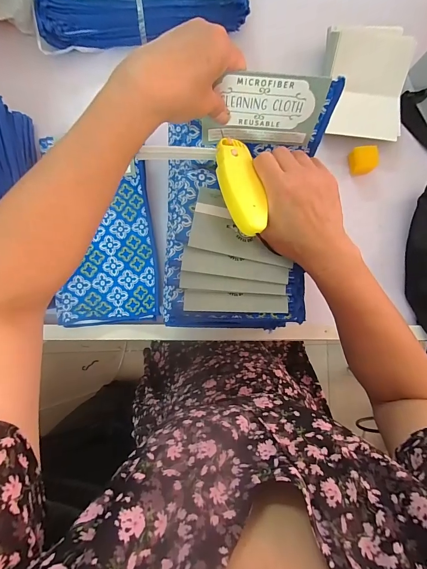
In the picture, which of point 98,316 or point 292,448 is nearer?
point 292,448

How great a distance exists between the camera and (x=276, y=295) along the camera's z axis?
34.4 centimetres

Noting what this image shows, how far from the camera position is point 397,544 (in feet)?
0.618

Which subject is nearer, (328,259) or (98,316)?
(328,259)

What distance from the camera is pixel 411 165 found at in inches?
19.86

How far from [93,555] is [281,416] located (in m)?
0.182

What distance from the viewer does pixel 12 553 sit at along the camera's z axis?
0.162 metres

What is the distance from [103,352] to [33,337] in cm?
105.5

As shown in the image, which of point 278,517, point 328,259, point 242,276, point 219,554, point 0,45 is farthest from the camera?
point 0,45

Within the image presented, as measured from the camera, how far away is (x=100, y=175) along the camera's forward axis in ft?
0.770

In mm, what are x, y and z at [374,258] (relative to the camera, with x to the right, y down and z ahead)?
(280, -45, 517)

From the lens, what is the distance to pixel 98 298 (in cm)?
47.2

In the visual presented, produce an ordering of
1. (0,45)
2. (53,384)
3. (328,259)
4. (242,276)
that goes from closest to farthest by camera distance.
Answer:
1. (328,259)
2. (242,276)
3. (0,45)
4. (53,384)

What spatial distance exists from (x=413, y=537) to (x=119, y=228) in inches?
18.69

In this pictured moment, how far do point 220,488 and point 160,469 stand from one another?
0.156 ft

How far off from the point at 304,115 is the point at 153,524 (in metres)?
0.372

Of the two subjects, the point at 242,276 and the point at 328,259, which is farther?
the point at 242,276

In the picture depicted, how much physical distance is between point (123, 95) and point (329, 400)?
80.2cm

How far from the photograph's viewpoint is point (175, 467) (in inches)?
9.17

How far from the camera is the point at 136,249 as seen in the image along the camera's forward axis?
47.8cm

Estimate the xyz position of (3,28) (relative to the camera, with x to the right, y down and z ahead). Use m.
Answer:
(-0.368, -0.448, 0.521)

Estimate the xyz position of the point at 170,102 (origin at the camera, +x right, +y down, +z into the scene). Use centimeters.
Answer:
(-3.3, -13.7, 22.4)

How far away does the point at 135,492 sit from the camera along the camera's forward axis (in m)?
0.206
